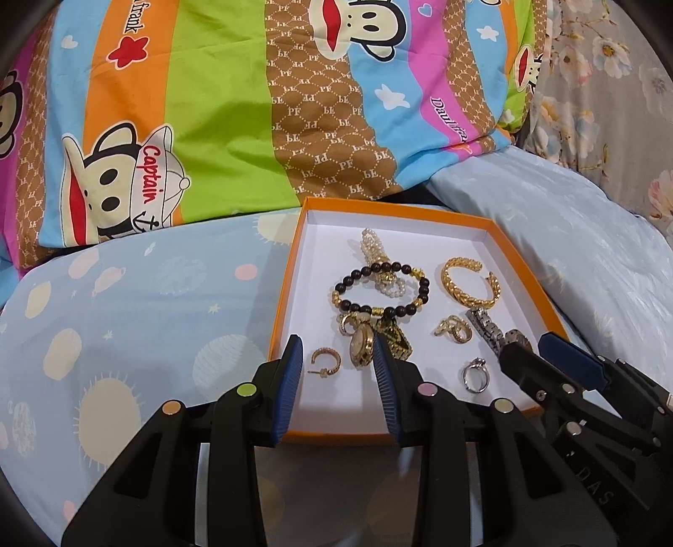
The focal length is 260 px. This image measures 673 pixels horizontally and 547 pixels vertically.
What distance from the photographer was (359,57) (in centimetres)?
32.8

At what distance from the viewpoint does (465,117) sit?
42.1 centimetres

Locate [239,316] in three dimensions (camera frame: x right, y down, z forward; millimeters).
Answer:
(-67, 29, 169)

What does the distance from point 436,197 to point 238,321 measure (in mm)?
305

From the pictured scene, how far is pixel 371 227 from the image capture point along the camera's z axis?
0.842ft

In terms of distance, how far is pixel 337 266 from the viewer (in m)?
0.214

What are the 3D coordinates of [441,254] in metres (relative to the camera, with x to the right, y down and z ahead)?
(0.103, -0.019, 0.238)

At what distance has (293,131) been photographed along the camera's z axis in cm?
31.6

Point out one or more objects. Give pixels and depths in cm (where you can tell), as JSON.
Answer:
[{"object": "pearl strand", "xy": [374, 248]}, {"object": "gold-faced wristwatch", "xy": [362, 347], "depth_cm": 14.4}]

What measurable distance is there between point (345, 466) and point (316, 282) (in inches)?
5.19

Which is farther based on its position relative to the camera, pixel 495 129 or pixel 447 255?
pixel 495 129

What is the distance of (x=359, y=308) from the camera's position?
17.2 centimetres

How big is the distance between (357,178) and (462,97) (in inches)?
15.06

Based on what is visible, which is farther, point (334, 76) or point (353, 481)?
point (334, 76)

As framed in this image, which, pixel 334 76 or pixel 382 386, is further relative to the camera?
pixel 334 76

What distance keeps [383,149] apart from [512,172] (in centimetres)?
29.7

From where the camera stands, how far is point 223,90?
0.842 ft

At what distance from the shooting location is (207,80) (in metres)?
0.246
